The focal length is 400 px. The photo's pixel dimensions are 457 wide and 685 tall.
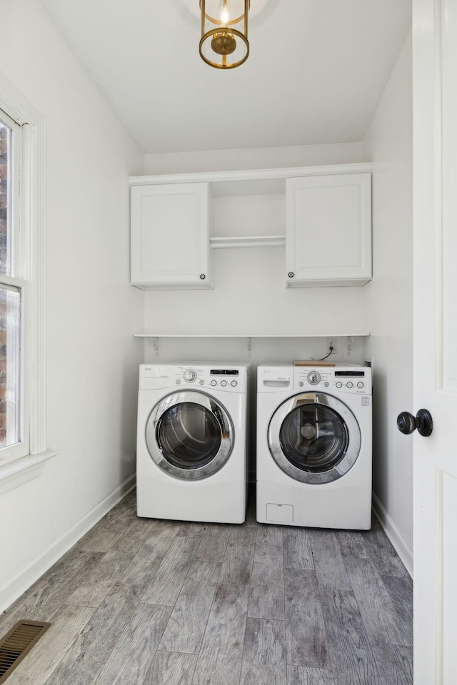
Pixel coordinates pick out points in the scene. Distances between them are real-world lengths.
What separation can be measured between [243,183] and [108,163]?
0.90 metres

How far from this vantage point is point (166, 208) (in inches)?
107

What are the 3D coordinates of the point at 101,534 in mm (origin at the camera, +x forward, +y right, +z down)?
(2119, -682, 1029)

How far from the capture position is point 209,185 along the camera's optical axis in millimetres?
2689

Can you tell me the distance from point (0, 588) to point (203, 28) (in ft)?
7.42

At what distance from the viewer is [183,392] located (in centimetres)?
232

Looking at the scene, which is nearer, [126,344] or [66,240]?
[66,240]

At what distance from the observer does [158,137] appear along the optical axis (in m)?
2.81

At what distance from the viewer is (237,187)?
9.21ft

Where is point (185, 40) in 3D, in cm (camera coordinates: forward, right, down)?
(189, -21, -144)

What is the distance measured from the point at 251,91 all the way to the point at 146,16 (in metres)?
0.71

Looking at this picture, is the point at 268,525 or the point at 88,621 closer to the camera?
the point at 88,621

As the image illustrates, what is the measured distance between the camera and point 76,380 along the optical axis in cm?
205

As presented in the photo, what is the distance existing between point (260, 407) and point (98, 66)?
2.04 metres

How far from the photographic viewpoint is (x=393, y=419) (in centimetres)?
213

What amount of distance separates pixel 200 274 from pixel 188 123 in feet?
3.25

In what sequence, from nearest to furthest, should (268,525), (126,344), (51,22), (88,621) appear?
(88,621) → (51,22) → (268,525) → (126,344)

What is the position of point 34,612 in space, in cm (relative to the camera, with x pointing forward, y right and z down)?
(150, -73, 102)

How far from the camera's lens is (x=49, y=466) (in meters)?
1.82

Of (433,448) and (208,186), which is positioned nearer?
(433,448)

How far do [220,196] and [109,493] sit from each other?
2.22m

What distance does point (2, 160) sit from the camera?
159 centimetres

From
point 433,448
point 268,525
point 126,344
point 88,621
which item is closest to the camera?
point 433,448
